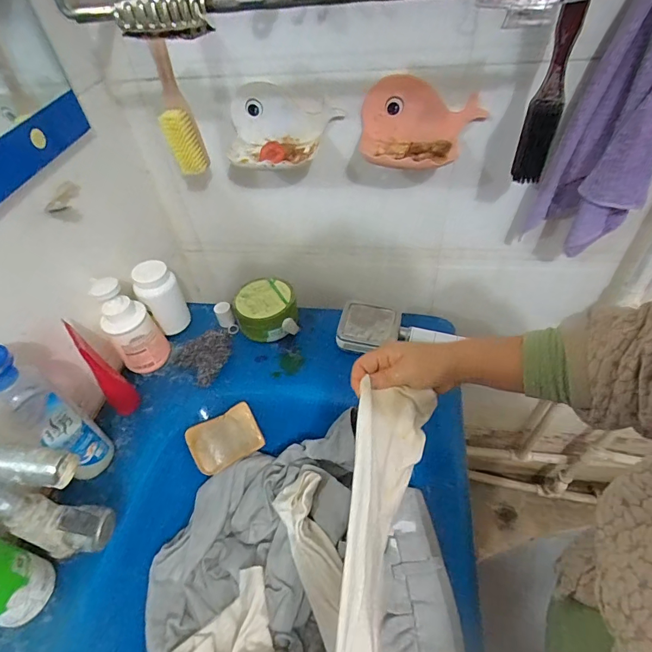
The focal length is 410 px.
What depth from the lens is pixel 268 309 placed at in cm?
63.8

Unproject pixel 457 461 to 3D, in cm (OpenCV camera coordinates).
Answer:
(16.5, 17.0, 51.8)

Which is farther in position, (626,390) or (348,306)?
(348,306)

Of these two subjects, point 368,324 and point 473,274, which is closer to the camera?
point 368,324

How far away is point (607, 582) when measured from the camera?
0.864 ft

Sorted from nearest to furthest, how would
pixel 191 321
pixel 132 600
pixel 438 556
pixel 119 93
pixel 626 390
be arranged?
pixel 626 390 < pixel 438 556 < pixel 132 600 < pixel 119 93 < pixel 191 321

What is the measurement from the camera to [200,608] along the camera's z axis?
499 millimetres

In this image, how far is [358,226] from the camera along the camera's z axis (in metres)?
0.689

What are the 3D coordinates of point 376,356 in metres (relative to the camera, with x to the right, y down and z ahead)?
(0.054, 0.032, 0.438)

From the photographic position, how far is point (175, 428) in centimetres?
61.0

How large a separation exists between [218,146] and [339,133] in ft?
0.604

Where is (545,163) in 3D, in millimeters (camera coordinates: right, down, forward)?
(288, -213, 538)

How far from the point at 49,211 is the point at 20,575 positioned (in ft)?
1.281

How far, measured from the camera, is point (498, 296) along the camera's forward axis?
748 mm

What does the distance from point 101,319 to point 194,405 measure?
0.177 metres

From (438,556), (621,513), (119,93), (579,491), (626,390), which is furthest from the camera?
(579,491)

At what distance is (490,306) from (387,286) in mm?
195

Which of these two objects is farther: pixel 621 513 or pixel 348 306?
pixel 348 306

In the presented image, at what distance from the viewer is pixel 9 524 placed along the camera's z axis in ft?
1.342

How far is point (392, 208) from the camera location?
65.0 cm

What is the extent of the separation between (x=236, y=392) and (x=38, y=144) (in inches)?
15.49

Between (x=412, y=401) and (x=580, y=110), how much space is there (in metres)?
0.399

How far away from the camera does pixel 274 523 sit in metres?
0.539
